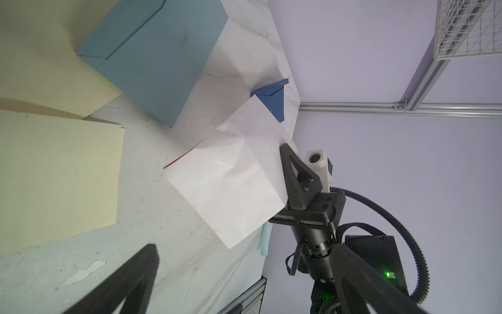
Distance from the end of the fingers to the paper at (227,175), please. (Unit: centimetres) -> 10.3
